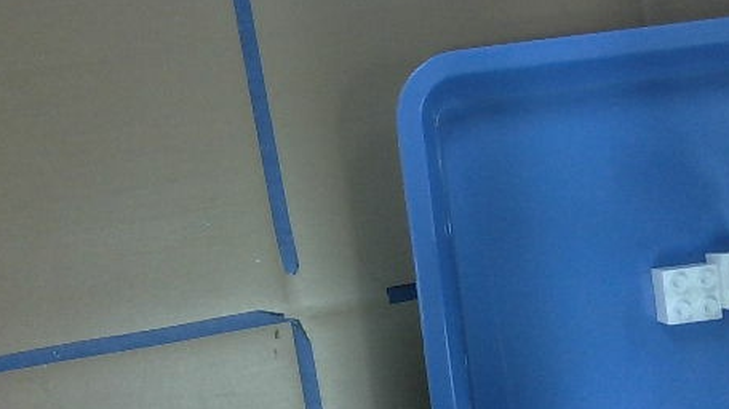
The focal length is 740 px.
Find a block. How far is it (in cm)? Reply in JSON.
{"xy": [685, 288], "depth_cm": 43.0}
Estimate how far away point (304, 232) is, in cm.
45.2
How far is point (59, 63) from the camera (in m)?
0.449
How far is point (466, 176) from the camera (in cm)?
44.9
